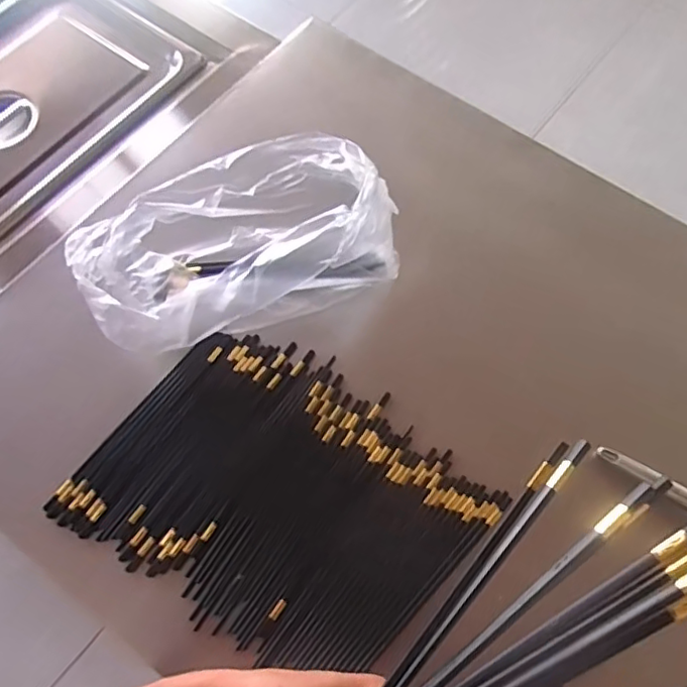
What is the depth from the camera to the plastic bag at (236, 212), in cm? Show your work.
Opposite edges: (86, 305), (386, 185)
Physical size across the view ≈ 36.3 cm
Size in pixels = √((386 − 86)² + (305 − 185)²) = 323 px
Focal length ≈ 610 px
Depth = focal length × physical size ÷ size in pixels = 610 × 36.3 ÷ 323 = 68.6 cm
